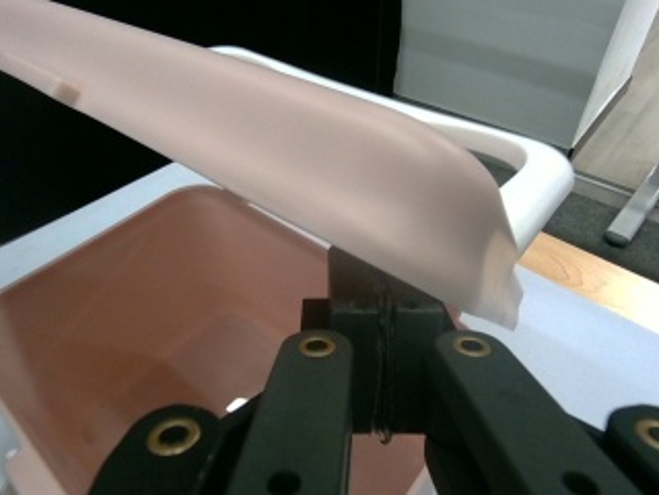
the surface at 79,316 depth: 270mm
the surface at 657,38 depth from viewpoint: 2507mm
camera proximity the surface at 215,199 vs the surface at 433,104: the surface at 215,199
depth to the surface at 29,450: 170mm
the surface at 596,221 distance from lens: 1436mm
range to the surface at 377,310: 80mm
